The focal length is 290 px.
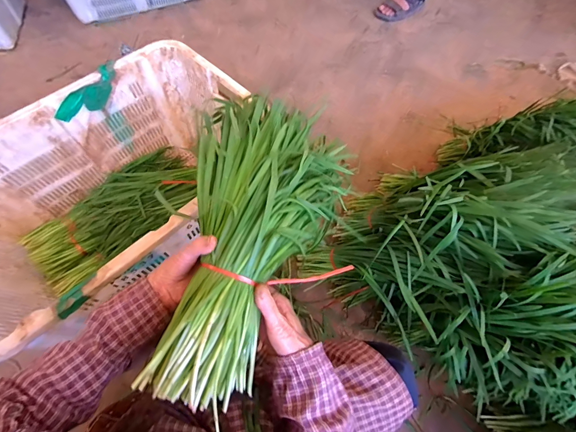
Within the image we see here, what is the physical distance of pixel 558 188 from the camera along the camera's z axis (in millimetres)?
517

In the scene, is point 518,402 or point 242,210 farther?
point 518,402

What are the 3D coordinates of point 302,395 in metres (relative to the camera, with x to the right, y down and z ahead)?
(0.015, 0.199, 0.321)

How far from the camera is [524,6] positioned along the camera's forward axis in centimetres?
150.0

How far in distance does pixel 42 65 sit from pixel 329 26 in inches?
49.79

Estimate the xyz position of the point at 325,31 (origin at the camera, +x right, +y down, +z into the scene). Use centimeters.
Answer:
(17.0, -84.9, 134.3)

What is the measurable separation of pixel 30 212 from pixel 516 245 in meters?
1.10

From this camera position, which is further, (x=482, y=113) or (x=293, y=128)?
(x=482, y=113)

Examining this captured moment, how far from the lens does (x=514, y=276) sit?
1.654 feet

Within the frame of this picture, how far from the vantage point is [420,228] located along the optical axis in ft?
1.96

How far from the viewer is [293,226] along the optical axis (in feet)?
1.20

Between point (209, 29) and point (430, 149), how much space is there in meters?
1.11

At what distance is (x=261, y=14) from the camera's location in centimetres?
140.4

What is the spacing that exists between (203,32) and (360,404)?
1519 mm

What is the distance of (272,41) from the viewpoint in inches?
51.54

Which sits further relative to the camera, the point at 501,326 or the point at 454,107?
the point at 454,107

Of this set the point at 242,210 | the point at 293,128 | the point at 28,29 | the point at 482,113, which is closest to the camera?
the point at 242,210

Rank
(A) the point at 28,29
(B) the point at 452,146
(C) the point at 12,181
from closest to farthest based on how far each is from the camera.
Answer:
(C) the point at 12,181, (B) the point at 452,146, (A) the point at 28,29

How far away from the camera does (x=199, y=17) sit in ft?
4.47

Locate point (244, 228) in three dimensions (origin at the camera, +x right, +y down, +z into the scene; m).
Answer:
(-0.050, 0.014, 0.332)

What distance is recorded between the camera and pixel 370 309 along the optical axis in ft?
2.59

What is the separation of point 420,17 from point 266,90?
87.9 centimetres

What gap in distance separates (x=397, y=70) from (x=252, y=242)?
1242mm
